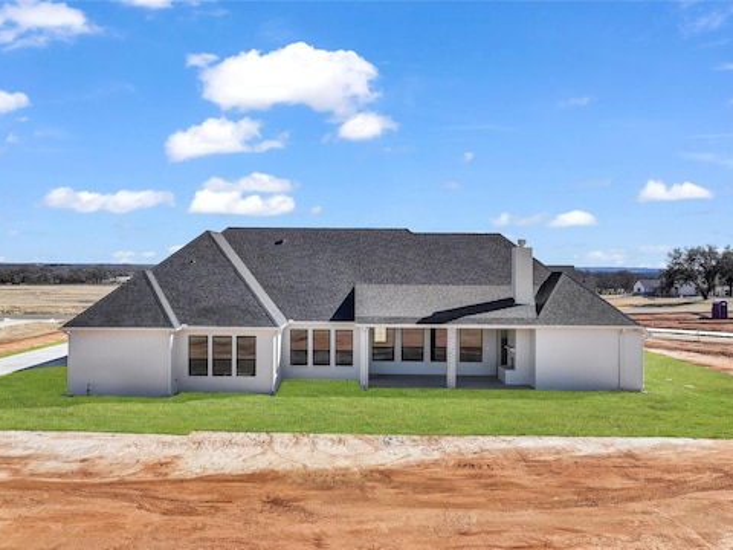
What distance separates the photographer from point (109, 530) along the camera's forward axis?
1238 cm

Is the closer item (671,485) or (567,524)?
(567,524)

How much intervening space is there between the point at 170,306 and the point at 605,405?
54.0 ft

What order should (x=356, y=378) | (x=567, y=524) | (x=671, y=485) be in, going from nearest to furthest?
(x=567, y=524)
(x=671, y=485)
(x=356, y=378)

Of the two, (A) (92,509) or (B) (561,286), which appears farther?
(B) (561,286)

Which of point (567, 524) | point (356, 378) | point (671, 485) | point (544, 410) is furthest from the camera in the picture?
point (356, 378)

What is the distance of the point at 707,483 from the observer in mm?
15863

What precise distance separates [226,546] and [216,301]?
1495 centimetres

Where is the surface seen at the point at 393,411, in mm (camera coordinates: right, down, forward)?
(882, 4567, 22395)

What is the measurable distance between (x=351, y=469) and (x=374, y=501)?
6.83 ft

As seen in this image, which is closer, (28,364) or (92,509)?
(92,509)

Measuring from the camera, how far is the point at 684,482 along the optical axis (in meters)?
15.9

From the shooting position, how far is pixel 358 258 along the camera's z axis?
1267 inches

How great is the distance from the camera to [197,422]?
20.4 m

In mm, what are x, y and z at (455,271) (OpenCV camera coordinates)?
(4195, -176, 31796)

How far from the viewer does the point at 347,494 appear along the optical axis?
14.6 m

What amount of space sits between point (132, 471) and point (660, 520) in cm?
1164

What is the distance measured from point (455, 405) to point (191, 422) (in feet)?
29.9

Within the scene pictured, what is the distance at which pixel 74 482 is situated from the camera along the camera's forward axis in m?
14.9

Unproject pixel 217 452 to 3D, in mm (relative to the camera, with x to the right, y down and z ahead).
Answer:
(-3897, 4658, 17295)

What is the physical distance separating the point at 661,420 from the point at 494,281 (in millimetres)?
10846

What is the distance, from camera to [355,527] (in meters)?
12.8

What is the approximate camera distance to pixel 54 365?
103 ft
